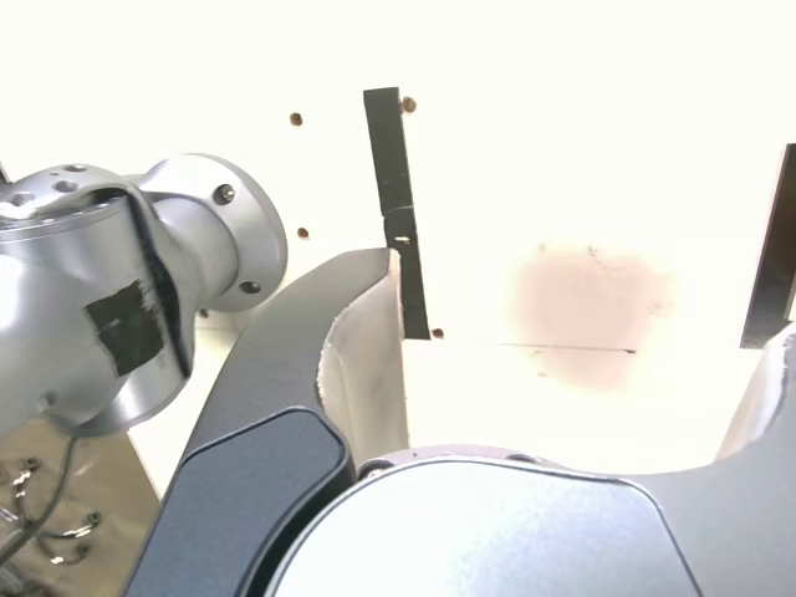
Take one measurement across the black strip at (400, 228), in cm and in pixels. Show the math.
True size ≈ 14.8 cm
Opposite edges: (380, 89), (416, 338)
Apparent size = √((416 - 380)² + (338 - 89)²) = 252 px
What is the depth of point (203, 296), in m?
0.27
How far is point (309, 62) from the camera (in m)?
0.25
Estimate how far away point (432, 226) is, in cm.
27.3
